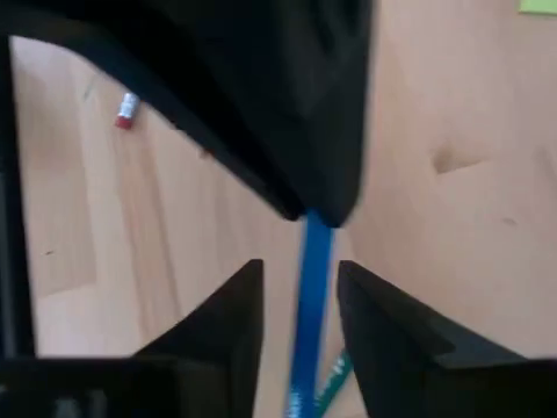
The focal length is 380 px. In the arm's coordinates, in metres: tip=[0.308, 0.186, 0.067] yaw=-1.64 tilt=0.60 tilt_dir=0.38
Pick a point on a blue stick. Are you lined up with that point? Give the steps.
Blue stick: pixel (318, 239)
Going straight down, the gripper lands at: (306, 270)
Error right in the picture ≈ 0.007 m
Error up in the picture ≈ 0.006 m
Picture right, in the arm's axes = (cos(yaw), sin(yaw)) = (cos(-1.64), sin(-1.64)) = (-0.069, -0.998)
Picture up, in the arm's axes = (-sin(yaw), cos(yaw)) = (0.998, -0.069)
Move = error right × picture right + error up × picture up = 0.007 × (-0.069, -0.998) + 0.006 × (0.998, -0.069) = (0.006, -0.007) m
Target = tip + move = (0.308, 0.186) + (0.006, -0.007) = (0.314, 0.179) m
Length of the move = √(0.006² + (-0.007)²) = 0.009 m
Lined up (within 0.02 m)? 0.009 < 0.02, so yes
